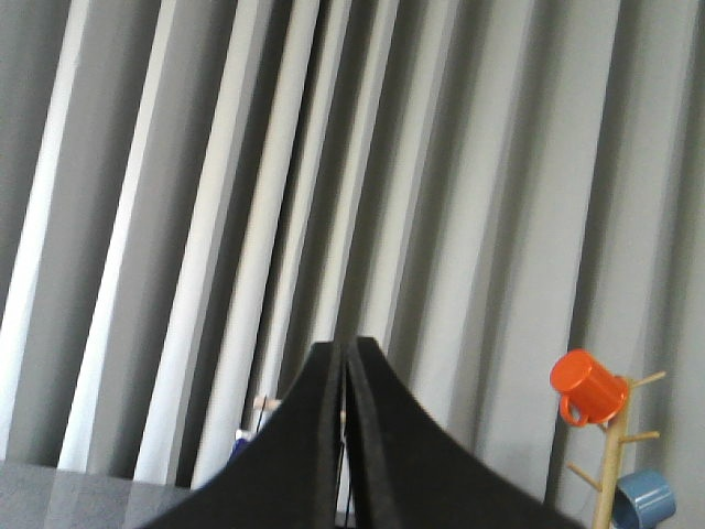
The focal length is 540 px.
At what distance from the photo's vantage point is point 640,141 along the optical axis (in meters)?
0.903

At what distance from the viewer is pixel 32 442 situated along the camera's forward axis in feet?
2.595

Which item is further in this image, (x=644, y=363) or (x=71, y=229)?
(x=644, y=363)

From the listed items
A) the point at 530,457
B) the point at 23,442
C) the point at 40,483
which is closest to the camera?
the point at 40,483

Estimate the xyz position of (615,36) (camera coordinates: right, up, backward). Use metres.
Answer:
(0.437, 0.339, -0.909)

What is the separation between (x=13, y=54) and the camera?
79.9cm

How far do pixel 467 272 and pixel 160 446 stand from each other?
53.1cm

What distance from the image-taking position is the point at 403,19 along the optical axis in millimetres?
851

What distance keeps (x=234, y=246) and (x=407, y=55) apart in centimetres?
40.3

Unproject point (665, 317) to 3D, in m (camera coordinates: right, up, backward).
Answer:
(0.529, -0.131, -0.920)

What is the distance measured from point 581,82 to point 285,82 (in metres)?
0.479

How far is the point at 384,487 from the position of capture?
0.216 feet

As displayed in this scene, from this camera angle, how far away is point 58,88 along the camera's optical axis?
0.775m

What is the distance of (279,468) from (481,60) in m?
0.881

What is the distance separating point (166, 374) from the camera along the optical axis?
0.809m

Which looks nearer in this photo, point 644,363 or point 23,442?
point 23,442

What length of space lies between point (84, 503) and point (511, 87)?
838 millimetres

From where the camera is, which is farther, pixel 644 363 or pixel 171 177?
pixel 644 363

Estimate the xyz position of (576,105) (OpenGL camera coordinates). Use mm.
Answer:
(365, 220, -887)

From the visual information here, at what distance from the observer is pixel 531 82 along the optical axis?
0.893m

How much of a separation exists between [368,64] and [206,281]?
1.350ft

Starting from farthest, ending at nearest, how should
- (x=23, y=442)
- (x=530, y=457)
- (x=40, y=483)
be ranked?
(x=530, y=457), (x=23, y=442), (x=40, y=483)

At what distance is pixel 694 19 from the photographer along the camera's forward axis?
900mm
